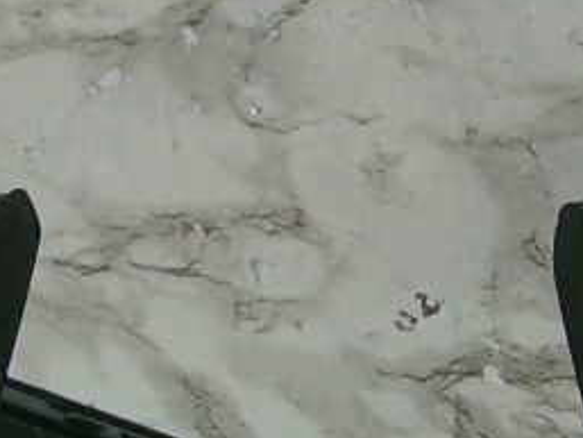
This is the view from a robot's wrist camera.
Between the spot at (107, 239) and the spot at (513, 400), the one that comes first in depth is the spot at (513, 400).
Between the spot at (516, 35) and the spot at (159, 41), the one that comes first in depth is the spot at (516, 35).
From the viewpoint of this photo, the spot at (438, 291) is thirty-two centimetres away.
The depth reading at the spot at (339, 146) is thirty-two centimetres.
